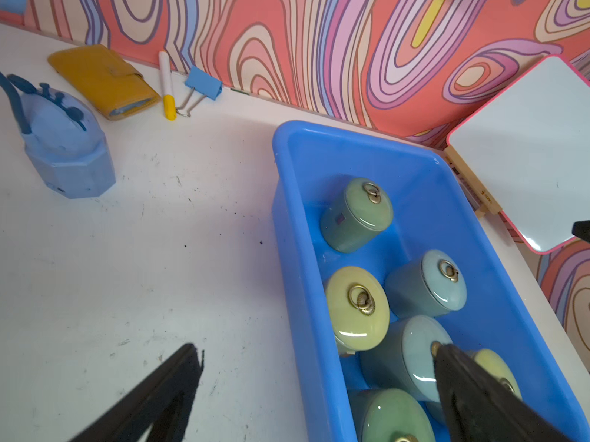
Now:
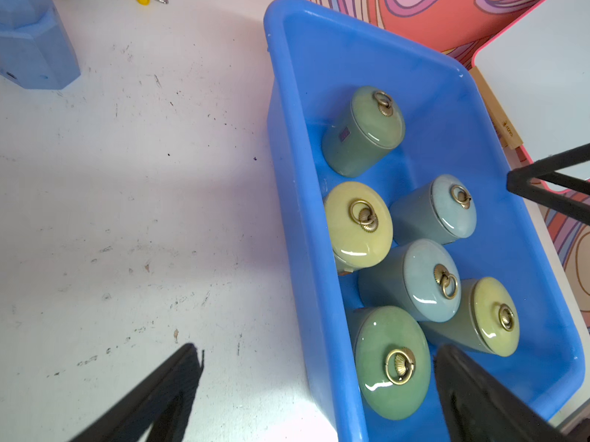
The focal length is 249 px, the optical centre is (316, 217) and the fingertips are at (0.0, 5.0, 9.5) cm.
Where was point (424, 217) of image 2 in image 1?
[418, 291]
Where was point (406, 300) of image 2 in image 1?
[406, 379]
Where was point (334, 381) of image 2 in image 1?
out of view
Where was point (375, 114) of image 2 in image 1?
[366, 202]
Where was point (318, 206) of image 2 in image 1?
[318, 286]
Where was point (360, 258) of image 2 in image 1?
[361, 340]
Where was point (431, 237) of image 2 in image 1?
[425, 311]
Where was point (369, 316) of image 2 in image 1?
[373, 401]
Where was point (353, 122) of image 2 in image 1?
[347, 209]
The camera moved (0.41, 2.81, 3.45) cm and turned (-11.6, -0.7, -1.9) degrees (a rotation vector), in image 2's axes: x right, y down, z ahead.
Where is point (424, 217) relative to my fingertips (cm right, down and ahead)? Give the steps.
In image 1: (418, 291)
Lens distortion: small, but non-square pixels can throw off triangulation
Depth ≈ 30.3 cm
Right of the camera = (x - centre x) * depth / focal length = (424 - 316) * 30.3 / 249 = 13.1 cm
Down from the camera = (y - centre y) * depth / focal length = (217 - 217) * 30.3 / 249 = 0.0 cm
From the fingertips = (right, down, depth) - fingertips = (13.1, 0.0, 30.3) - (0.0, 5.0, 9.5) = (13.1, -5.0, 20.8) cm
Between the fingers? no
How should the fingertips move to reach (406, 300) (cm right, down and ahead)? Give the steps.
In image 1: (406, 379)
Lens distortion: small, but non-square pixels can throw off triangulation
Depth ≈ 24.6 cm
Right of the camera ≈ 8.8 cm
Down from the camera ≈ 7.6 cm
From the fingertips = (right, down, depth) - fingertips = (8.8, 7.6, 24.6) - (0.0, 5.0, 9.5) = (8.8, 2.6, 15.1) cm
Between the fingers? no
